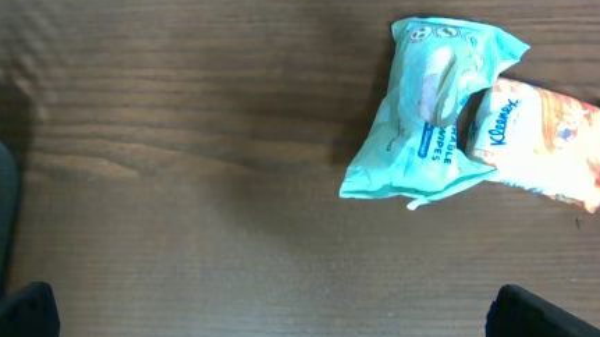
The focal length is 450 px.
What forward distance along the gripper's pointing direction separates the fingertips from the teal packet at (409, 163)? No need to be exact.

Approx. 0.13 m.

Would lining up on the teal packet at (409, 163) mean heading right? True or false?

True.

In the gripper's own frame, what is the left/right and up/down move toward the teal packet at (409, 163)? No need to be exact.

Right 0.07 m and down 0.03 m.

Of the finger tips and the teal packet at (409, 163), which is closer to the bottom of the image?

The finger tips.

